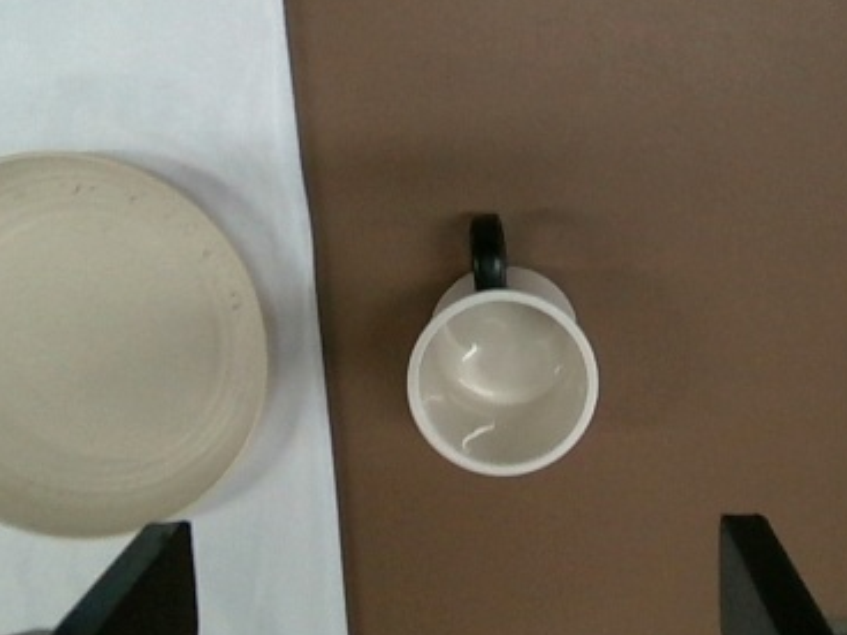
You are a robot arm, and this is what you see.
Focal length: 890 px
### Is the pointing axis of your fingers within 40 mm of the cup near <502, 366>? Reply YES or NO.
NO

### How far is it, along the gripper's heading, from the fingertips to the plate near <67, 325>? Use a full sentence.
The along-axis distance from the fingertips to the plate near <67, 325> works out to 35.1 cm.

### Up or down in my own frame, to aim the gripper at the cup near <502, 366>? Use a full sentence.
To aim directly at the cup near <502, 366>, the end effector must shift, in its own frame, down.

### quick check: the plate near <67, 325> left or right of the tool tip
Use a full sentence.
To center on the plate near <67, 325>, the arm must translate left.

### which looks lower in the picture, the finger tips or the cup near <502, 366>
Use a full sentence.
In the picture, the finger tips appear lower than the cup near <502, 366>.

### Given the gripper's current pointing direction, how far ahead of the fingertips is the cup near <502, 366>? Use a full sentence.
The forward offset of the cup near <502, 366> from the gripper's fingertips along the approach axis is 35.6 cm.

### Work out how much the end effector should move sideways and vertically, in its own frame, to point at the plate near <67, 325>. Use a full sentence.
Aligning the claw with the plate near <67, 325> in the end effector's frame takes 24.7 cm to the left and 4.9 cm down.

